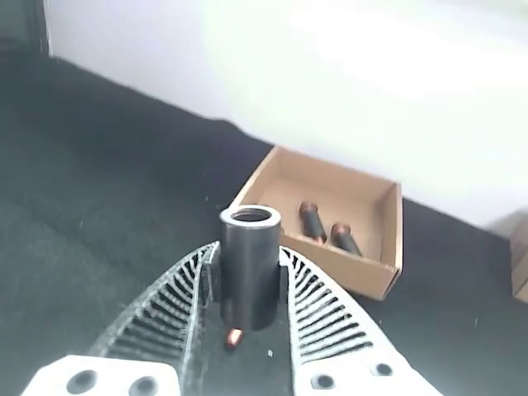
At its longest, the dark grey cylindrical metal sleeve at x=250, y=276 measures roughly 4.3 cm.
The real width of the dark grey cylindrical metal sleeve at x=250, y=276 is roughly 1.9 cm.
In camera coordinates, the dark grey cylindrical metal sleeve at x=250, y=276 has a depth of 12.2 cm.
